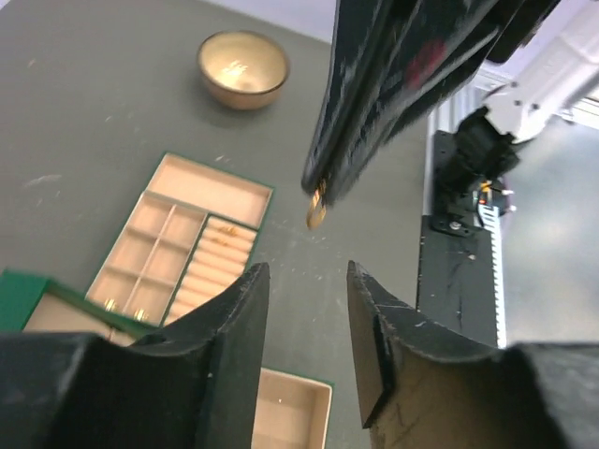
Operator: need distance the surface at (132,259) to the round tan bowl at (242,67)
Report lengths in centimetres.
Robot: 34.5
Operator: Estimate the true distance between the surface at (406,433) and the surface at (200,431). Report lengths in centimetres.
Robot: 3.8
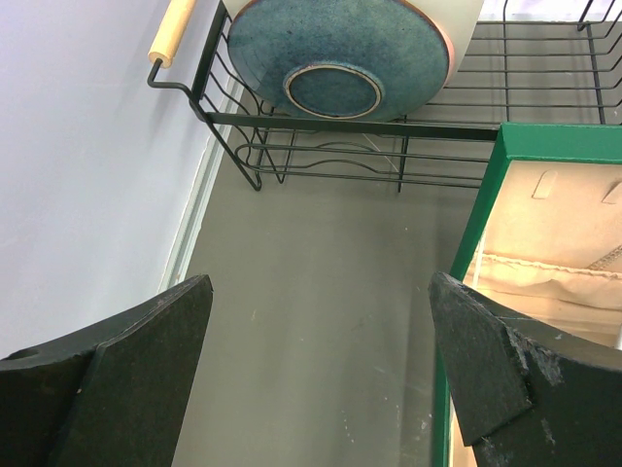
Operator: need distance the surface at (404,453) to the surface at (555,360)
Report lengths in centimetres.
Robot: 32.1
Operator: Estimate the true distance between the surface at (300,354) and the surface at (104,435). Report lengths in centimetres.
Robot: 31.8
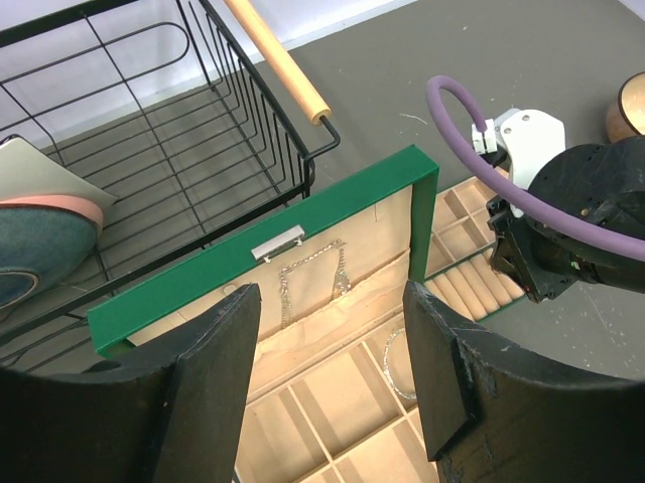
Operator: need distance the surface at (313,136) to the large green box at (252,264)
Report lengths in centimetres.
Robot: 34.6
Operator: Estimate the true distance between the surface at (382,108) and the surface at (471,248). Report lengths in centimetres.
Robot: 23.5
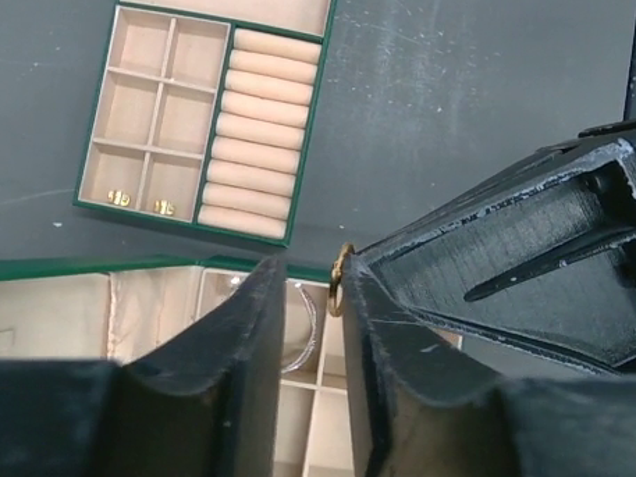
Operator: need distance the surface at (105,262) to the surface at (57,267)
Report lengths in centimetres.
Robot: 3.9
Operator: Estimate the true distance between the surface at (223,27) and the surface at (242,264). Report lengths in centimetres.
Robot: 16.9
